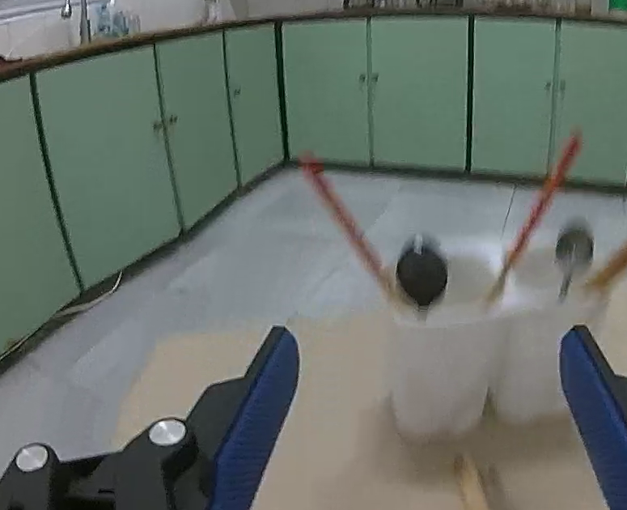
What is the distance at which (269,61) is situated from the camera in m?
2.201

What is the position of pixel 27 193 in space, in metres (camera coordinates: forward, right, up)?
(1.220, -0.815, 0.146)

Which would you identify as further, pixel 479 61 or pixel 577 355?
pixel 479 61

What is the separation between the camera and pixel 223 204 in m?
2.144

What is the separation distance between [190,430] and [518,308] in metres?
0.225

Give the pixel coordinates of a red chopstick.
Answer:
(347, 227)

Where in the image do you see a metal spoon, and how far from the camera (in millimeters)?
(571,251), 305 millimeters

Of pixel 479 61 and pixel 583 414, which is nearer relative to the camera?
pixel 583 414

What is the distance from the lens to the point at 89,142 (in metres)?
1.379

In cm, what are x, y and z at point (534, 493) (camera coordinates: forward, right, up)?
(26.7, 13.0, -15.5)

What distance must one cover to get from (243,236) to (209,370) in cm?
143.5

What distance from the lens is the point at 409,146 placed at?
7.156 ft

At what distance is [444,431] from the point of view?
32.3cm

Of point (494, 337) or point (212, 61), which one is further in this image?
point (212, 61)

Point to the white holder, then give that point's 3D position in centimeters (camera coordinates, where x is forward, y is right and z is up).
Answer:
[476,364], at (28.6, 9.7, -6.8)

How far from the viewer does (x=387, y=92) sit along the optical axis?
6.907ft

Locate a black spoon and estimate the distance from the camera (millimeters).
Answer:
(421, 279), 314 millimeters

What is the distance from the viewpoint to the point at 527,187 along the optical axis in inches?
78.38

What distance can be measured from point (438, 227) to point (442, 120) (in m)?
0.588

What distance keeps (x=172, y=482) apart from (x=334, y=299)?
134.5 cm

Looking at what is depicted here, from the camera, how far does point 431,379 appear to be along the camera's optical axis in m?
0.291
